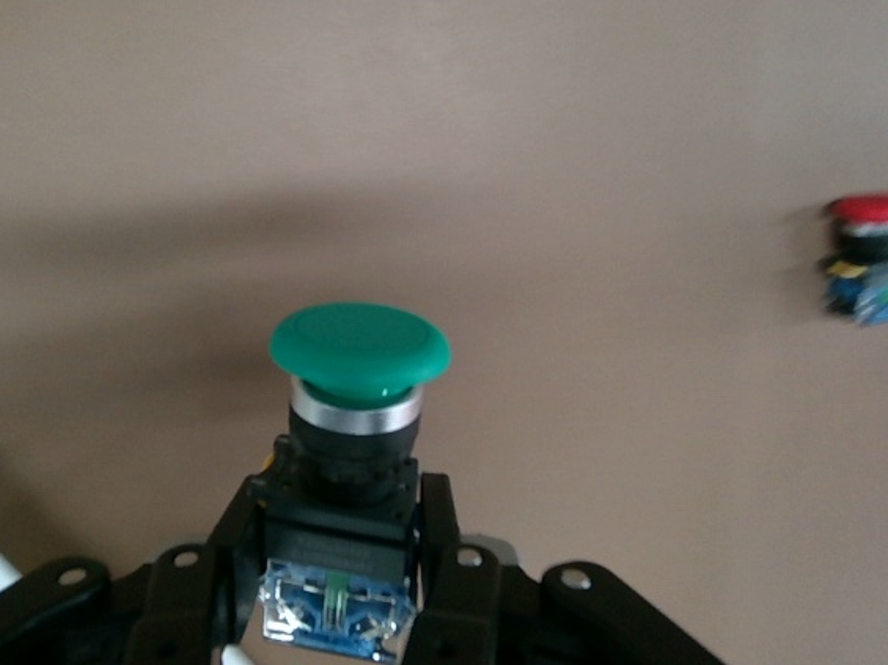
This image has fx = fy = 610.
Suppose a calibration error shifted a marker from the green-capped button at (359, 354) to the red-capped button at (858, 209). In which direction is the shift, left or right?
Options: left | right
right

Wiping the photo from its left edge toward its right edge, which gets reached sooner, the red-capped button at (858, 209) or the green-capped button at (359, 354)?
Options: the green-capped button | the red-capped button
the green-capped button

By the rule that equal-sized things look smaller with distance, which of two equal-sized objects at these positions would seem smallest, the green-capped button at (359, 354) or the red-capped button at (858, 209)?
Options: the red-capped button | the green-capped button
the red-capped button

